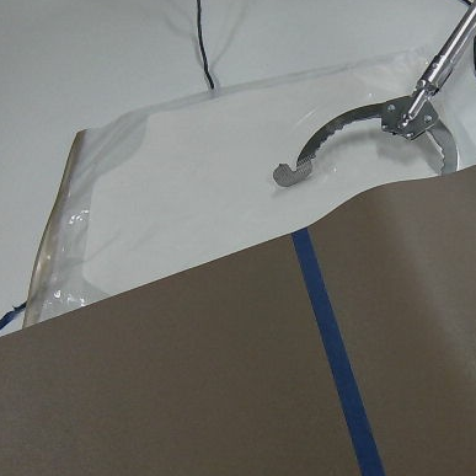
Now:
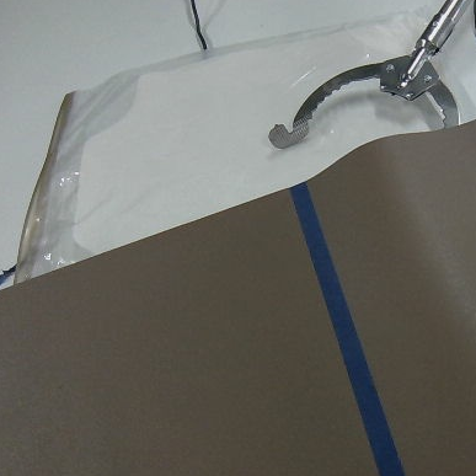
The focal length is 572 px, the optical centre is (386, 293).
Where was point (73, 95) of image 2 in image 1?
[83, 133]
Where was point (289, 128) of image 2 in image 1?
[293, 167]
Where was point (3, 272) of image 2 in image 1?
[13, 308]
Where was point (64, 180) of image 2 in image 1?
[74, 218]
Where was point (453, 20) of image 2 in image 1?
[452, 61]
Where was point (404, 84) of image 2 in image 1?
[404, 124]
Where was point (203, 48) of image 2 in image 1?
[210, 88]
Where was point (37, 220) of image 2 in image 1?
[48, 258]
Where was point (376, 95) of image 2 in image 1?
[378, 134]
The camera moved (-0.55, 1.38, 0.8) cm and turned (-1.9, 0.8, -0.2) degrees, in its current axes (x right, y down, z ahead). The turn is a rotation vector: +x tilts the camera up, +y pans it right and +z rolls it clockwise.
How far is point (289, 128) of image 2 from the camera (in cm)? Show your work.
Match in image 1: (293, 167)
Lens distortion: small
Corrected for the turn = (293, 167) rotated by (1.9, -0.8, 0.2) degrees = (284, 146)
Shift in y = 146 - 128 = 18 px
Pixels from centre = 146 - 293 = -147 px
Depth = (focal length * move down - pixels from centre * move ahead) / shift = (572 * 1.38 - (-147) * 0.8) / 18 = (789.36 - (-117.6)) / 18 = 906.96 / 18 = 50.4 cm
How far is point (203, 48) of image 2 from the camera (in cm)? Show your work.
Match in image 1: (210, 88)
Lens distortion: small
Corrected for the turn = (210, 88) rotated by (1.9, -0.8, 0.2) degrees = (200, 65)
Shift in y = 65 - 48 = 17 px
Pixels from centre = 65 - 293 = -228 px
Depth = (focal length * move down - pixels from centre * move ahead) / shift = (572 * 1.38 - (-228) * 0.8) / 17 = (789.36 - (-182.4)) / 17 = 971.76 / 17 = 57.2 cm
